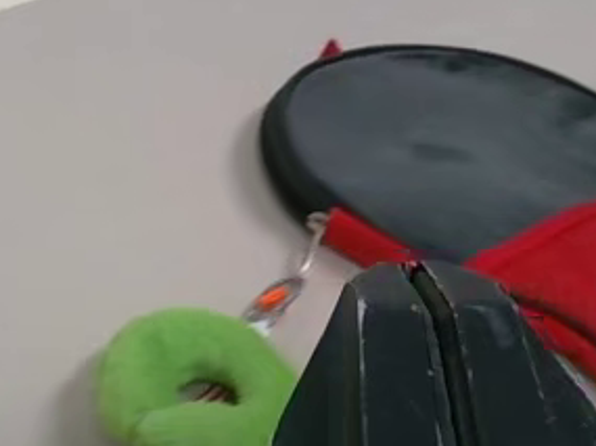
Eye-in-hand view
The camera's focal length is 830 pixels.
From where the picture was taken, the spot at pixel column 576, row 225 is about 302 mm away.
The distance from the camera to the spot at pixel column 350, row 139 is 369 mm.
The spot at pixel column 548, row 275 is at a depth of 285 mm.
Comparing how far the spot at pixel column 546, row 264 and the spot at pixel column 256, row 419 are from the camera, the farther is the spot at pixel column 546, row 264.
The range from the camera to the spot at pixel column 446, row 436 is 64 mm.
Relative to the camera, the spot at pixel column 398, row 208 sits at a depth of 325 mm.
